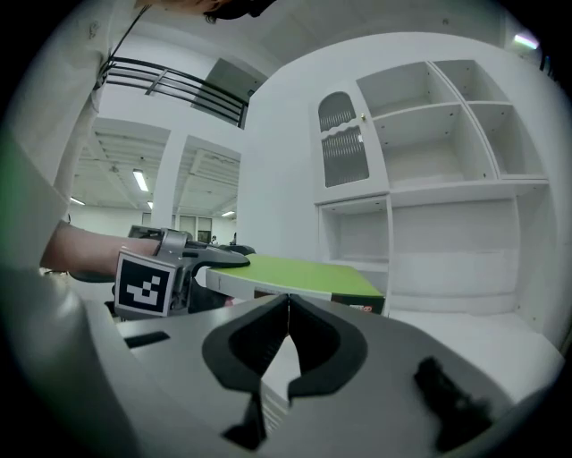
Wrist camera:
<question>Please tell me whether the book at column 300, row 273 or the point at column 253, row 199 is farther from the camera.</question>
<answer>The point at column 253, row 199</answer>
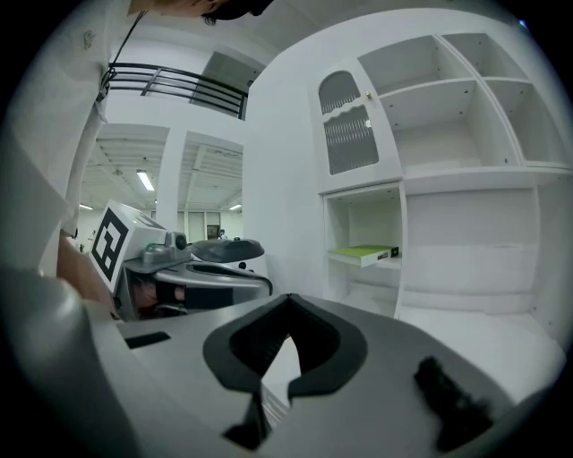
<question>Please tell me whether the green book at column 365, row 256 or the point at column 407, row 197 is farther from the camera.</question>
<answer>The point at column 407, row 197</answer>
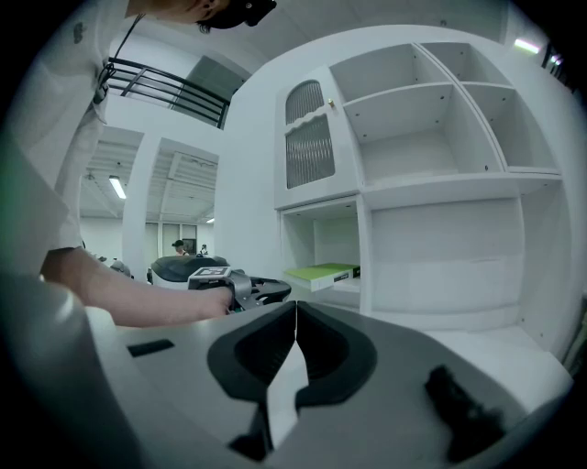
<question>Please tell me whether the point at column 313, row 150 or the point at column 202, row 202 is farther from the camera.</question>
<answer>The point at column 202, row 202</answer>
